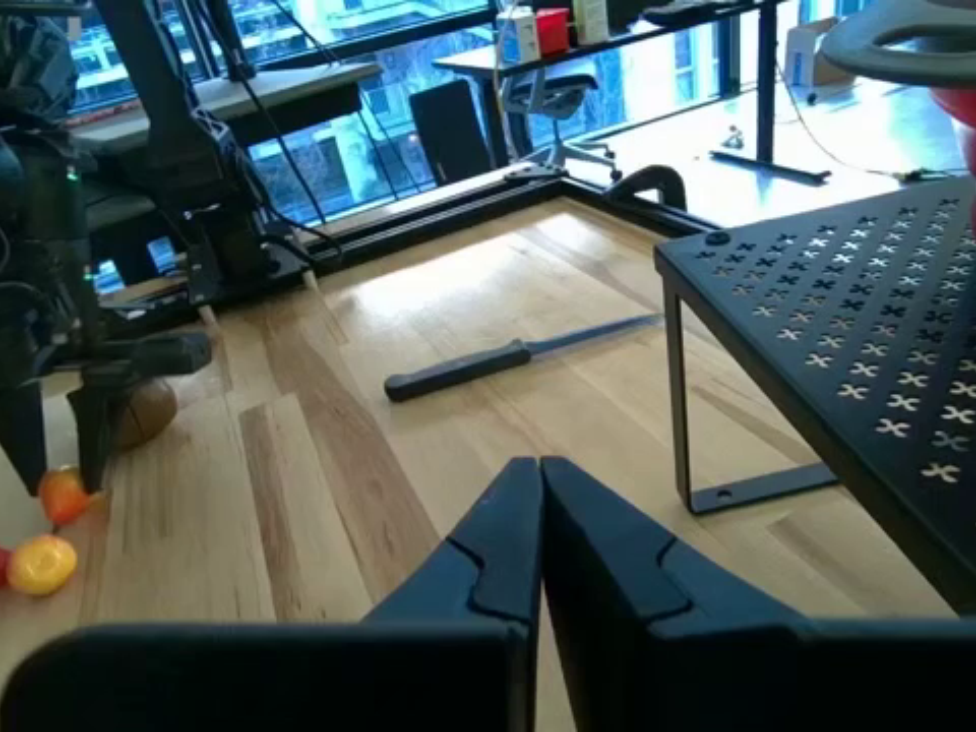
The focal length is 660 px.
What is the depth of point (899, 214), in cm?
24.6
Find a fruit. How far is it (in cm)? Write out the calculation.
Position in the image: (45, 560)
Edge pixels: (41, 535), (41, 594)
Apparent span = 594 - 535 = 59 px
Actual span ~ 3.1 cm
Distance from the camera = focal length * actual span / apparent span = 660 * 3.1 / 59 = 34.7 cm
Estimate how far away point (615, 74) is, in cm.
363.4
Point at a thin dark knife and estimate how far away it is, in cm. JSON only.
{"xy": [468, 367], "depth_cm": 46.8}
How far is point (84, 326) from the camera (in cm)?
39.6
